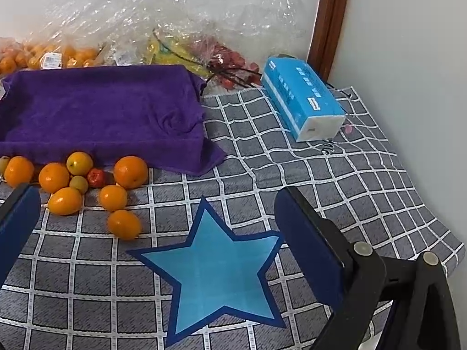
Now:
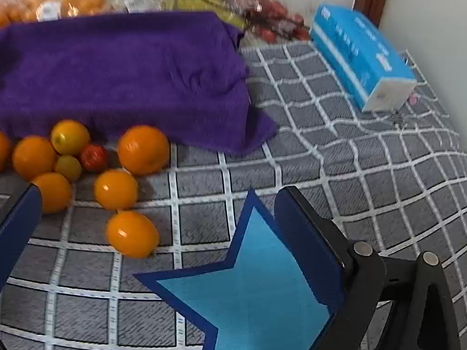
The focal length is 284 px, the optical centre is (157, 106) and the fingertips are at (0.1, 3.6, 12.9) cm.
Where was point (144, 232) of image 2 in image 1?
[131, 223]
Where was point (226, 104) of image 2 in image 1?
[187, 141]
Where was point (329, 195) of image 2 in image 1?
[259, 201]
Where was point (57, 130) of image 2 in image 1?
[70, 158]
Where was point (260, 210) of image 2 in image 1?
[209, 211]
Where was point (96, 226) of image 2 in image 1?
[99, 222]
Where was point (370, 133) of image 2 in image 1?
[299, 158]
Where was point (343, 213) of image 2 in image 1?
[269, 213]
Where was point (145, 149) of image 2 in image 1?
[132, 171]
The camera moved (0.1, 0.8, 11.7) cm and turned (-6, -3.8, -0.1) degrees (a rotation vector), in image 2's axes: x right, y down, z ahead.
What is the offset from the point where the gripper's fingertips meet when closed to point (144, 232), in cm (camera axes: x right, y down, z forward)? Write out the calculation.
In image 1: (131, 223)
Lens distortion: small
Without the rotation = (131, 223) rotated by (6, 3.8, 0.1) degrees = (150, 189)
Parallax in y = 189 - 232 = -43 px
Pixels from centre = 189 - 106 = 83 px
Depth = (focal length * move down - pixels from centre * move ahead) / parallax = (284 * 0.8 - 83 * 11.7) / (-43) = (227.2 - 971.1) / (-43) = -743.9 / (-43) = 17.3 cm
Right of the camera: about -0.9 cm
Down from the camera: about 8.3 cm
Offset = (right, down, depth) - fingertips = (-0.9, 8.3, 17.3) - (0.1, 3.6, 12.9) = (-1.0, 4.7, 4.4) cm
Between the fingers? no
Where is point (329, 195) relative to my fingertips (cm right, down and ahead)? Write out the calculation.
In image 1: (259, 201)
Lens distortion: too large to triangulate
Estimated depth: about 19.2 cm
Right of the camera: about 14.0 cm
Down from the camera: about 7.2 cm
Offset = (right, down, depth) - fingertips = (14.0, 7.2, 19.2) - (0.1, 3.6, 12.9) = (13.9, 3.6, 6.3) cm
Between the fingers? no
